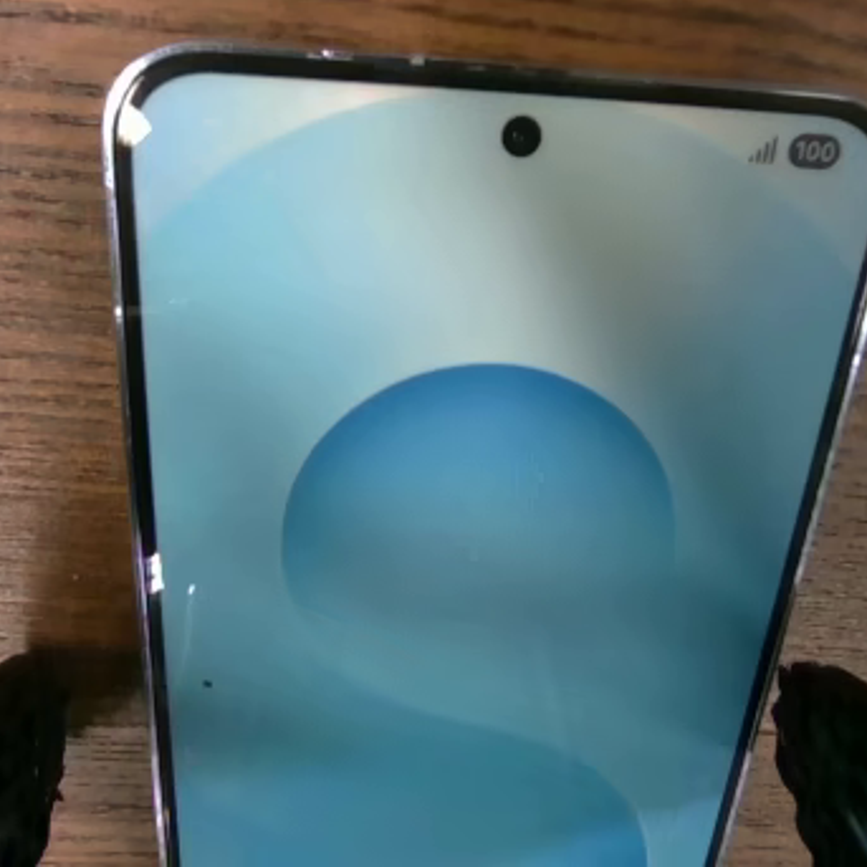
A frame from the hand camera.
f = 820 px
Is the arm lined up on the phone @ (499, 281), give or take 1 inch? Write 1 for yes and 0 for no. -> 0
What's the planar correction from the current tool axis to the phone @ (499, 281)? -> right by 0.3 inches and up by 1.9 inches
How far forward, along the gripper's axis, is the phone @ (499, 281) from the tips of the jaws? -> around 0.3 inches
